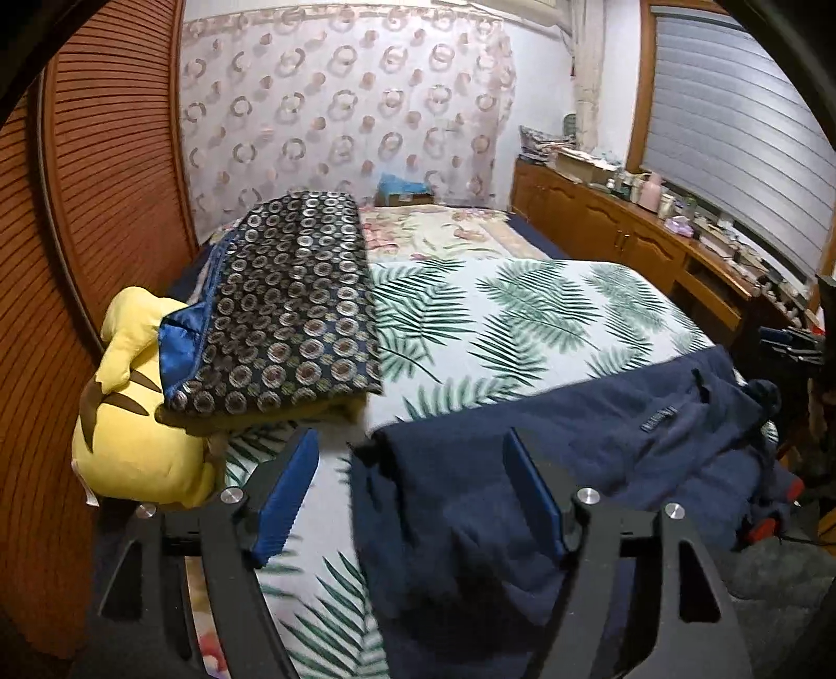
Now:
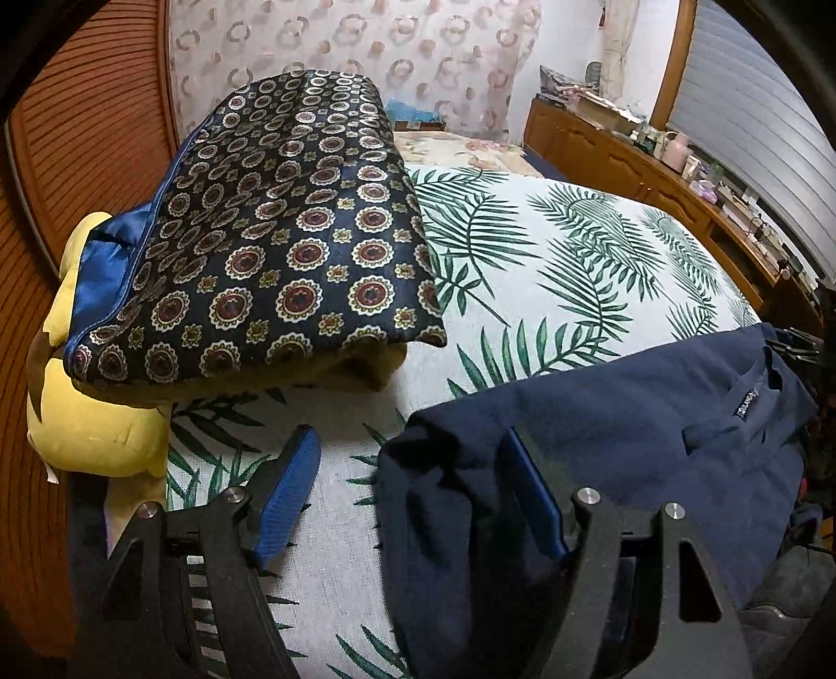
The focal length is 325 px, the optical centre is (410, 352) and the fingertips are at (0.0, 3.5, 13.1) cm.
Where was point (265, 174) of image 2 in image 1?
[282, 290]
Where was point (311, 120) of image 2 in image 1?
[309, 243]
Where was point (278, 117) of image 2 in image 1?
[286, 238]
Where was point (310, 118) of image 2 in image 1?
[308, 242]
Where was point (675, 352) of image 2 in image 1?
[578, 389]
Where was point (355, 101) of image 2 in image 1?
[338, 224]
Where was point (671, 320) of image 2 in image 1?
[591, 364]
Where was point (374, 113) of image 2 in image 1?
[353, 234]
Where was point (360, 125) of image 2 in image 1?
[342, 249]
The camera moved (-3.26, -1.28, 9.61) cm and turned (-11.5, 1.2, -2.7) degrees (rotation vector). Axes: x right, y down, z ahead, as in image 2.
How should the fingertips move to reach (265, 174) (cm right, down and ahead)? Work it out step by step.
Same point in image 1: (282, 290)
Lens distortion: too large to triangulate
Depth ≈ 13.7 cm
Right of the camera ≈ -7.5 cm
Down from the camera ≈ -9.2 cm
Offset = (right, down, depth) - fingertips = (-7.5, -9.2, 13.7) - (0.0, 3.5, 13.1) = (-7.5, -12.7, 0.6) cm
Between the fingers? no
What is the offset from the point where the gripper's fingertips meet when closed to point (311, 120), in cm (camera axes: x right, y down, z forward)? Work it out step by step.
Same point in image 1: (309, 243)
Lens distortion: too large to triangulate
Depth ≈ 16.5 cm
Right of the camera ≈ -6.5 cm
Down from the camera ≈ -15.2 cm
Offset = (right, down, depth) - fingertips = (-6.5, -15.2, 16.5) - (0.0, 3.5, 13.1) = (-6.5, -18.7, 3.4) cm
Between the fingers? no
